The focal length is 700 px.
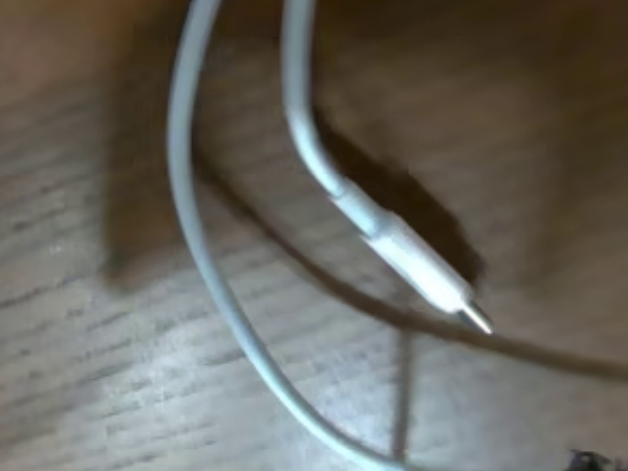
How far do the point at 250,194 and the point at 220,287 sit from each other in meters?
0.017

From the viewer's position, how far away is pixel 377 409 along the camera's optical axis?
12.4 cm

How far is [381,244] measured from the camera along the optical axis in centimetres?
11.0

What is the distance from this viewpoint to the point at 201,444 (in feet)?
0.419

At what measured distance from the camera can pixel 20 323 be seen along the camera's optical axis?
0.119 meters

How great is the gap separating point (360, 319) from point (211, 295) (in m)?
0.025

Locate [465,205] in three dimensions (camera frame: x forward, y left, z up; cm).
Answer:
(10.9, -2.3, 0.4)

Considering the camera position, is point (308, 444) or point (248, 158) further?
point (308, 444)

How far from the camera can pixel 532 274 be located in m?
0.114

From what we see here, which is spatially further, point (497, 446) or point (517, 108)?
point (497, 446)

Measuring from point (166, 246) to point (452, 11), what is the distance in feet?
0.181

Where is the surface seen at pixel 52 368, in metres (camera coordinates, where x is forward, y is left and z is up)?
(0.122, 0.047, -0.024)

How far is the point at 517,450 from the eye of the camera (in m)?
0.127

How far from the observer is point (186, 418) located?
126 mm

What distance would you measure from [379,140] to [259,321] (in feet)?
0.119

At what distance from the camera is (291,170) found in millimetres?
108

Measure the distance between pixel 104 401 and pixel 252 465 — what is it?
3.0 centimetres

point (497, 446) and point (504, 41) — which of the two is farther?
point (497, 446)

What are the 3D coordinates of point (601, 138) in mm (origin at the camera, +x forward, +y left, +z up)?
(105, -41, 14)

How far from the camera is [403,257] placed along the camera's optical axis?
111mm

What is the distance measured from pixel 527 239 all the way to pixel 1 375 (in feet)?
0.310
